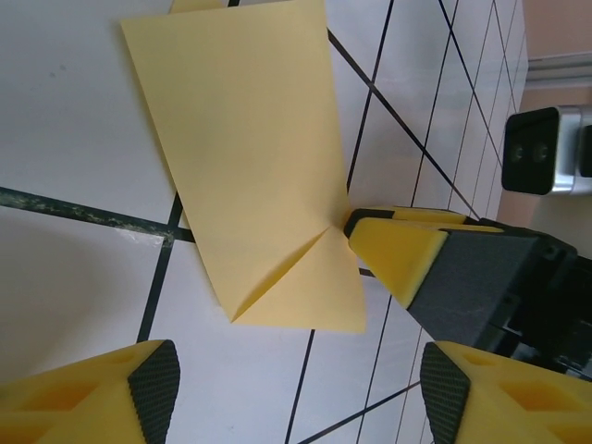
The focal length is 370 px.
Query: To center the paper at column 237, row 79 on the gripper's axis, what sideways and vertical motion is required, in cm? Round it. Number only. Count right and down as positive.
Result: (-2, -6)
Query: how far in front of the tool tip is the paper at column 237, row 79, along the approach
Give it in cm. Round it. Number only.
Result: 7
